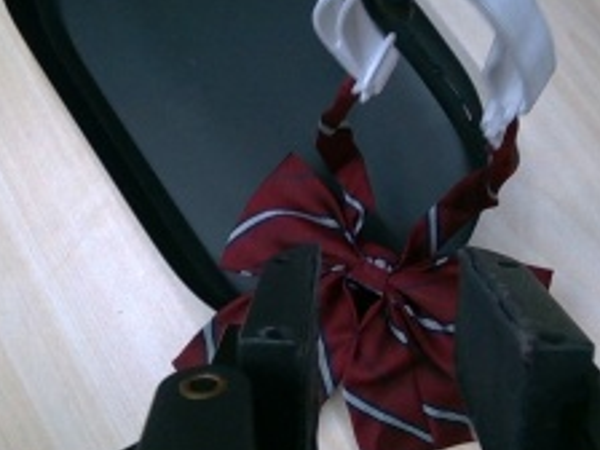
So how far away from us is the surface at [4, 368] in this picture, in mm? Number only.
297

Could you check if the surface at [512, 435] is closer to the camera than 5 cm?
No

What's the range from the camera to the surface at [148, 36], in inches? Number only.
12.2

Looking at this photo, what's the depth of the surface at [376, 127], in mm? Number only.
280

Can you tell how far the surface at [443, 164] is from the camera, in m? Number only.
0.272

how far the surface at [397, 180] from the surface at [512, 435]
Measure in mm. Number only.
208

